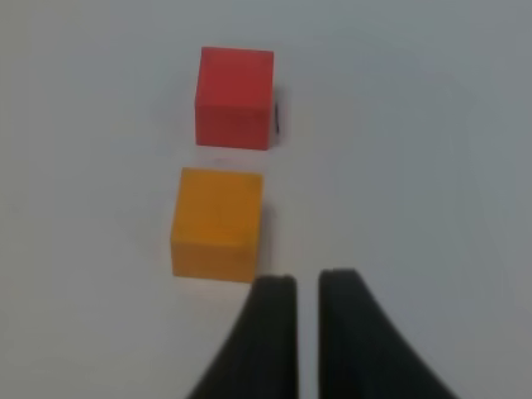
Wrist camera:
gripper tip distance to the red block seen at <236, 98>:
287 mm.
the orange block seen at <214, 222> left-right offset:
Left by 24 mm.
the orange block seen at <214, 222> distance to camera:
361 mm.
